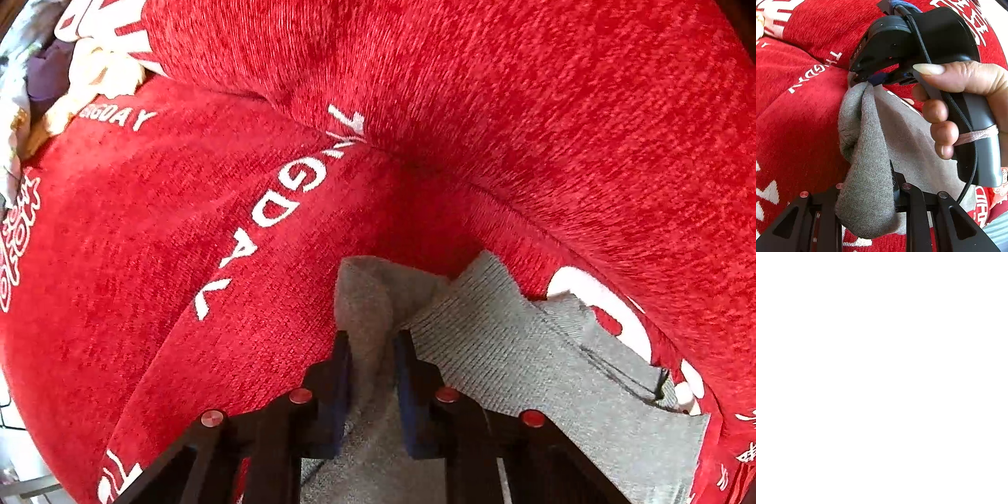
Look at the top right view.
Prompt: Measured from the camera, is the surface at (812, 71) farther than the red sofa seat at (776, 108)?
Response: yes

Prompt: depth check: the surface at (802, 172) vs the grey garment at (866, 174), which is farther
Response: the surface at (802, 172)

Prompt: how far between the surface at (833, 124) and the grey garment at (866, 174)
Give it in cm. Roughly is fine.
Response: around 10 centimetres

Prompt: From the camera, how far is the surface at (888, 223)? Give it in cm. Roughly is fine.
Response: around 6 centimetres

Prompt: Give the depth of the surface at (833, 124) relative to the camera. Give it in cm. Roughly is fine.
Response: around 15 centimetres

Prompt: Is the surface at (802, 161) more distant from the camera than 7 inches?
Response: no

